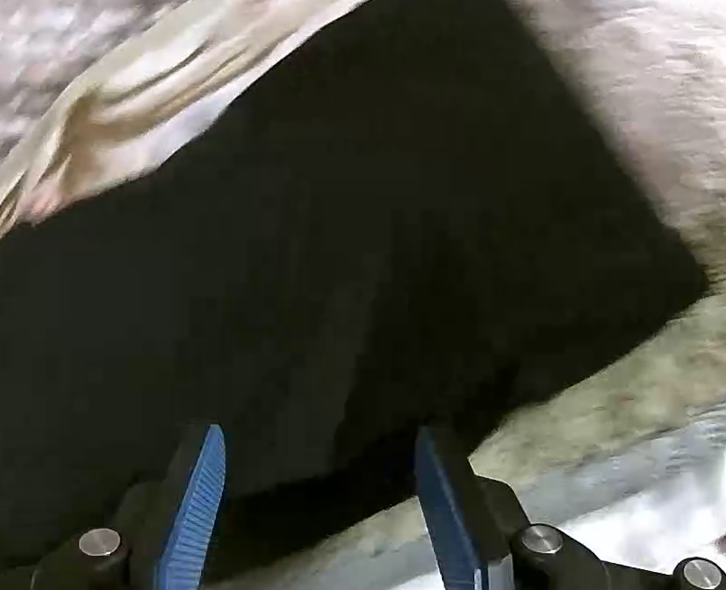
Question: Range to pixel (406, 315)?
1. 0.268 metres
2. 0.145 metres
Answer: 2

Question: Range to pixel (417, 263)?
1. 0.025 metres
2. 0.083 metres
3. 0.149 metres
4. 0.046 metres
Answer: 3

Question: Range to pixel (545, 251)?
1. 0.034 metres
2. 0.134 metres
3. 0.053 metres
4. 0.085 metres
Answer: 2

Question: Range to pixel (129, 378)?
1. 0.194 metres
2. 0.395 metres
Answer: 1

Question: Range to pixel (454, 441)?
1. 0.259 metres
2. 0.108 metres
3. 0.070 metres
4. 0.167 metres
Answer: 2

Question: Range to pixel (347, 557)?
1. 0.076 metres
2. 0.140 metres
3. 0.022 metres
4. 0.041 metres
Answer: 2

